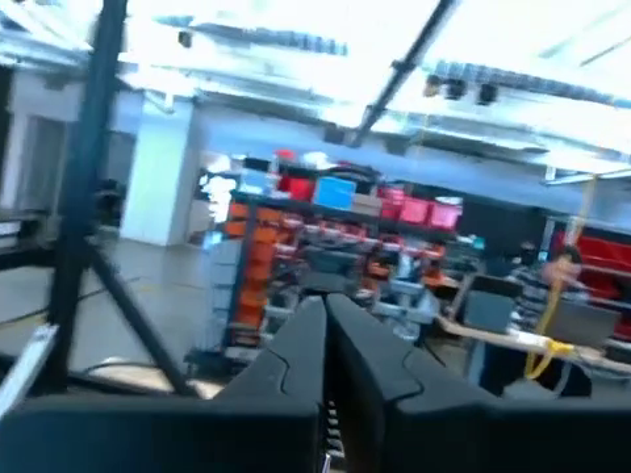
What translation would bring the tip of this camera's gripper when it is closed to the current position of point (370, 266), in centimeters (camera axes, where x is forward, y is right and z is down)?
(199.9, 26.1, 12.7)

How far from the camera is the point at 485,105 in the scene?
4168 mm

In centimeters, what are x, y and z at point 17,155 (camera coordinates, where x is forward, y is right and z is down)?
(408.4, -309.0, -84.1)

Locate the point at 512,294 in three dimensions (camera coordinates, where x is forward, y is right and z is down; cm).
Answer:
(208.1, 92.8, 27.8)

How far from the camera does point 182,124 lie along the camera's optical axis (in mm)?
4309

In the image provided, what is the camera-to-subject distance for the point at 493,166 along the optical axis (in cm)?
446.1

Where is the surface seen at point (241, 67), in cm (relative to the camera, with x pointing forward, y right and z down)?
(400.5, -72.2, -162.9)

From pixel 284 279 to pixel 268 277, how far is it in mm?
110

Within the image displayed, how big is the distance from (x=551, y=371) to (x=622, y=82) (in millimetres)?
2785

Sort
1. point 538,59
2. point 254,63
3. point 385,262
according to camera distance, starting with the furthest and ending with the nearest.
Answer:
point 254,63 > point 538,59 > point 385,262

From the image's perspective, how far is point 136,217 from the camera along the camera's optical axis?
4314 mm

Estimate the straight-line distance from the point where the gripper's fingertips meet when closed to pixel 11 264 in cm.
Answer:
79.1

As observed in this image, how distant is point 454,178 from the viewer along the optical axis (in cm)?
446.6

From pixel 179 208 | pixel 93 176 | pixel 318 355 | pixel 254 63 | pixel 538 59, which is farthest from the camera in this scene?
pixel 179 208

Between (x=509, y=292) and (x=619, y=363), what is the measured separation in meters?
0.572

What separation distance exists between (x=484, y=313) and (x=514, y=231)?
2558mm

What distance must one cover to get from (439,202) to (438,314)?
21.38 inches

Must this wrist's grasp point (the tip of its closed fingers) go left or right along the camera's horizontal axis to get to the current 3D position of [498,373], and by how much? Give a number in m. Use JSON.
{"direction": "right", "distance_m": 0.934}

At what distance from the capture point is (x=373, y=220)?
2084 millimetres

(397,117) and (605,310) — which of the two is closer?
(605,310)

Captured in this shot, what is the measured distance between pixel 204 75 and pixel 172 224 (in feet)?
5.060

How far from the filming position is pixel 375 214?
2.078 m

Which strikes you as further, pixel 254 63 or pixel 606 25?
pixel 254 63

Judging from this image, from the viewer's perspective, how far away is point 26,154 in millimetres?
4104

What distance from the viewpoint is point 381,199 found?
207.5 cm

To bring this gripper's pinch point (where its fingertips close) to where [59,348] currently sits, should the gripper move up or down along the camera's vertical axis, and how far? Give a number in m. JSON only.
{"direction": "down", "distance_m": 0.133}

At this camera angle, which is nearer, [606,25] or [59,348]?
[59,348]
